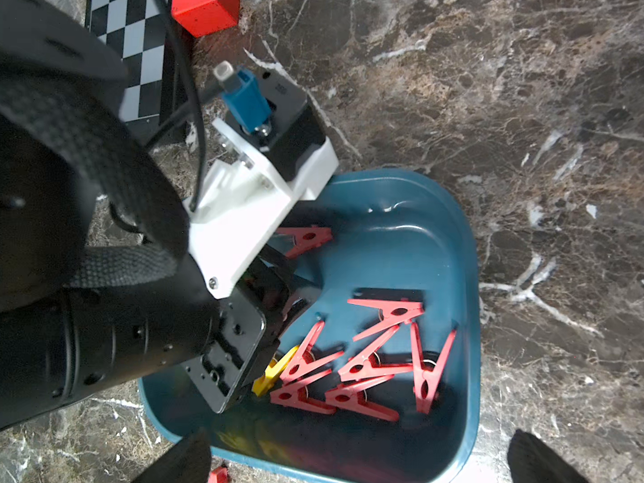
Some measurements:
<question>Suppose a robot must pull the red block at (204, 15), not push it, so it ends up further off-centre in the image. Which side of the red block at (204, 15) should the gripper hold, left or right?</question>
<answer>left</answer>
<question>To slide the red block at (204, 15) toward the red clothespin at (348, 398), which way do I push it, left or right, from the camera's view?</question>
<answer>right</answer>
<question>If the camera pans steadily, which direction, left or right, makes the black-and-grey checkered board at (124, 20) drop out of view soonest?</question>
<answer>right</answer>
